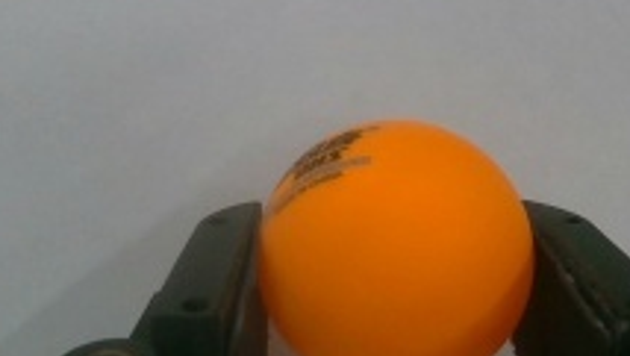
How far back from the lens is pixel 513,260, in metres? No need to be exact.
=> Pixel 513,260 lies at roughly 0.07 metres from the camera.
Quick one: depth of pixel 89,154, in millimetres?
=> The distance between the lens and pixel 89,154 is 132 millimetres.
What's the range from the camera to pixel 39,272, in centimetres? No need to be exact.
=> In this image, the depth of pixel 39,272 is roughly 12 centimetres.
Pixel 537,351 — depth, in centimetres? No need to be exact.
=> The z-distance from the camera to pixel 537,351 is 9 centimetres.
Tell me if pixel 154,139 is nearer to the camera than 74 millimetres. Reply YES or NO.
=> NO
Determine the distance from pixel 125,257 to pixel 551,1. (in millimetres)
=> The vector from pixel 125,257 to pixel 551,1 has a length of 131 millimetres.
